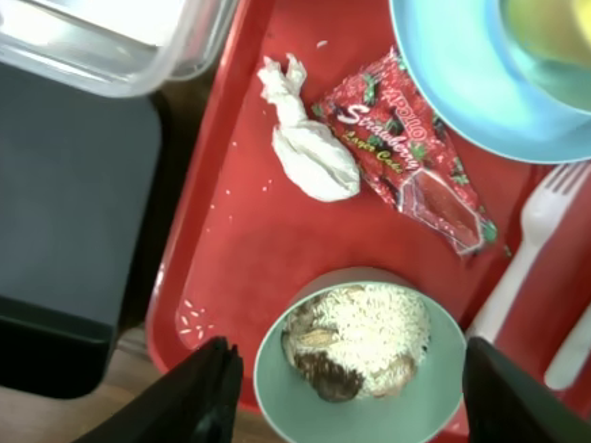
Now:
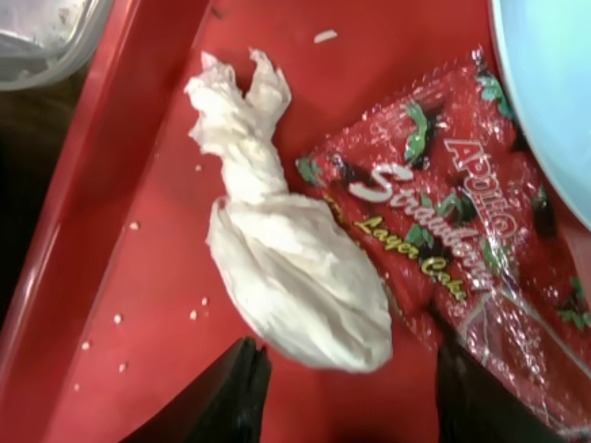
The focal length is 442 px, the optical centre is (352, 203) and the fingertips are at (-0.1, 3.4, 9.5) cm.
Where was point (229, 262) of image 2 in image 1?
[283, 151]
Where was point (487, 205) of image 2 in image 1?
[409, 123]
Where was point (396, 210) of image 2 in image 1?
[362, 127]
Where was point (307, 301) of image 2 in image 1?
[319, 167]
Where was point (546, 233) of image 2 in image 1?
[441, 137]
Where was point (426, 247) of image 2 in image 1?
[378, 146]
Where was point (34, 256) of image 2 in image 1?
[195, 157]
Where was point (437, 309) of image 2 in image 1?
[386, 178]
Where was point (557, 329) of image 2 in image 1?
[451, 186]
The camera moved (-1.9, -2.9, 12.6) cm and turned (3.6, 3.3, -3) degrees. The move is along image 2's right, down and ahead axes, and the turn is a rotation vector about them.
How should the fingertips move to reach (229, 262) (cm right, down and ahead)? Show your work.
Match in image 1: (283, 151)
Lens distortion: small
With the camera's turn undone = (283, 151) rotated by (-3.6, -3.3, 3) degrees = (259, 174)
Disparity in y = 174 − 262 = -88 px
Pixels from centre = 174 − 203 = -29 px
Depth = (focal length × move down − pixels from centre × move ahead) ÷ disparity = (442 × (-2.9) − (-29) × 12.6) ÷ (-88) = (-1281.8 − (-365.4)) ÷ (-88) = -916.4 ÷ (-88) = 10.4 cm
Right of the camera = (x − centre x) × depth ÷ focal length = (229 − 352) × 10.4 ÷ 442 = -2.9 cm
Down from the camera = (y − centre y) × depth ÷ focal length = (262 − 203) × 10.4 ÷ 442 = 1.4 cm
Offset = (right, down, depth) − fingertips = (-2.9, 1.4, 10.4) − (-0.1, 3.4, 9.5) = (-2.8, -2.0, 0.9) cm
Between the fingers? no
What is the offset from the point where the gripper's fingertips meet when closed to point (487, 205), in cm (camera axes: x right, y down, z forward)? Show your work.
Match in image 1: (409, 123)
Lens distortion: small
With the camera's turn undone = (409, 123) rotated by (-3.6, -3.3, 3) degrees = (386, 154)
Disparity in x = 386 − 487 = -101 px
Pixels from centre = 386 − 352 = 34 px
Depth = (focal length × move right − pixels from centre × move ahead) ÷ disparity = (442 × (-1.9) − 34 × 12.6) ÷ (-101) = (-839.8 − 428.4) ÷ (-101) = -1268.2 ÷ (-101) = 12.6 cm
Right of the camera = (x − centre x) × depth ÷ focal length = (487 − 352) × 12.6 ÷ 442 = 3.8 cm
Down from the camera = (y − centre y) × depth ÷ focal length = (205 − 203) × 12.6 ÷ 442 = 0.1 cm
Offset = (right, down, depth) − fingertips = (3.8, 0.1, 12.6) − (-0.1, 3.4, 9.5) = (3.9, -3.3, 3.1) cm
Between the fingers? no
